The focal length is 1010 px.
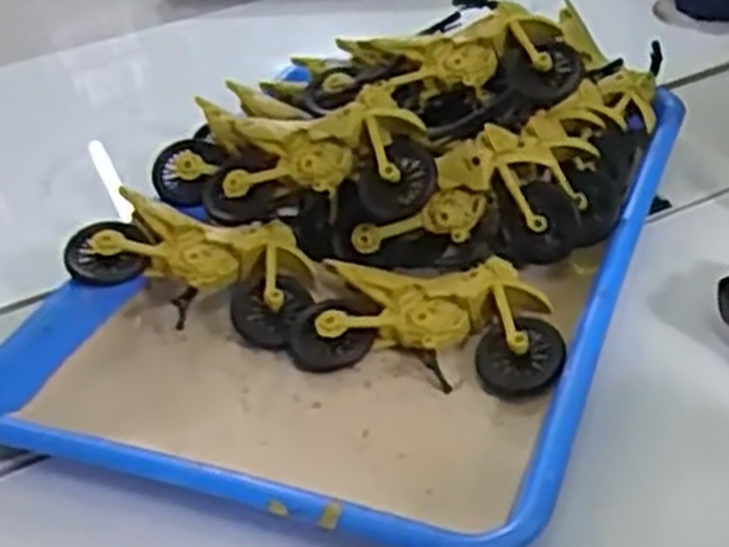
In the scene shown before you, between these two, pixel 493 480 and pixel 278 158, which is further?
pixel 278 158

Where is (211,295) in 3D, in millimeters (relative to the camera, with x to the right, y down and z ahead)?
(-72, 10, 488)

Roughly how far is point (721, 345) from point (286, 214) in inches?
8.60

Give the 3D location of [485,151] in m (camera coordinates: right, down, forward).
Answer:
(0.056, -0.057, 0.463)

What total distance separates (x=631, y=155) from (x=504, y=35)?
3.65 inches

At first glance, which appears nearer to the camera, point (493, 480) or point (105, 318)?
point (493, 480)

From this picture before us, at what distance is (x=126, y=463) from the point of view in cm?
38.9

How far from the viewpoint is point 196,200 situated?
0.517 m

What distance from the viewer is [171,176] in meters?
0.521

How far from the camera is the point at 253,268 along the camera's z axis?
482 millimetres

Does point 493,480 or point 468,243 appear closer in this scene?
point 493,480

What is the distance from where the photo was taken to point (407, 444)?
41.3cm

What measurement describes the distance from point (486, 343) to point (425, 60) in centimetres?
15.8

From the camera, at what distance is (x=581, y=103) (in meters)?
0.508

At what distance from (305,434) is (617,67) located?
26.2cm

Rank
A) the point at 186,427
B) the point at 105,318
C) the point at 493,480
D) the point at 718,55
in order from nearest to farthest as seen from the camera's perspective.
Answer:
1. the point at 493,480
2. the point at 186,427
3. the point at 105,318
4. the point at 718,55

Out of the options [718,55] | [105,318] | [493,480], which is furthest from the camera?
[718,55]

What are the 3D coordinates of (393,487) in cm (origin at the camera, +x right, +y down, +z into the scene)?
(1.1, 8.2, 39.4)

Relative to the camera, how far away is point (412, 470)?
0.402m

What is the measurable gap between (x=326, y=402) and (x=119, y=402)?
3.48 inches

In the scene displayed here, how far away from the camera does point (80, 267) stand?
0.475 metres

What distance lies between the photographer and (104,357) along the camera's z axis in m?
0.472

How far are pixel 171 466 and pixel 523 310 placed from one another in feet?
0.528
